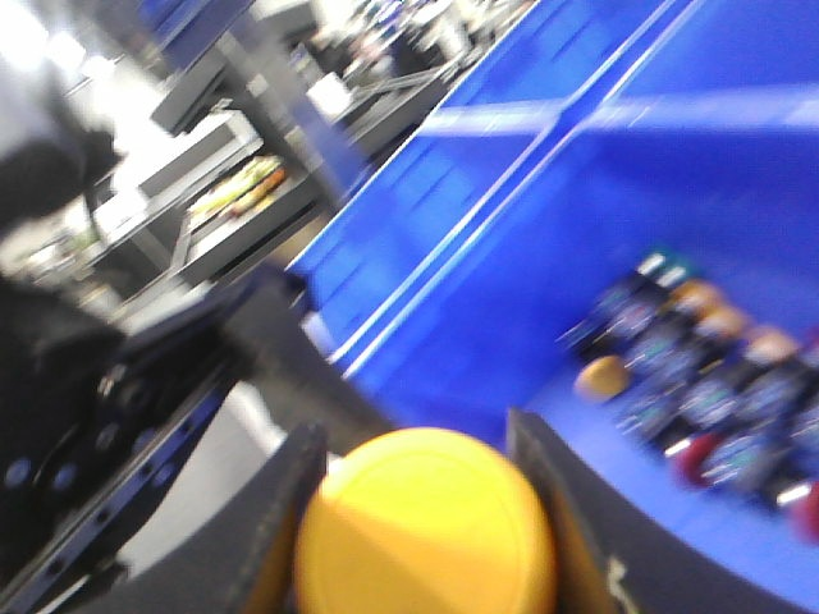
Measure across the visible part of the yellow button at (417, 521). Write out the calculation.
True size ≈ 3.4 cm
Edges: (303, 521), (547, 521)
Apparent size = 547 - 303 = 244 px
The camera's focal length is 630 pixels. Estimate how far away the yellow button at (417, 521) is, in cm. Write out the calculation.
Distance = focal length × true size / apparent size = 630 × 3.4 / 244 = 8.8 cm
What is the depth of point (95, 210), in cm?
20.2
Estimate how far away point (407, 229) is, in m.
0.974
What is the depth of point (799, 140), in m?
0.363
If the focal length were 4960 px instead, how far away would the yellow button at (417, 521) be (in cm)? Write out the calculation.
Distance = focal length × true size / apparent size = 4960 × 3.4 / 244 = 69.1 cm
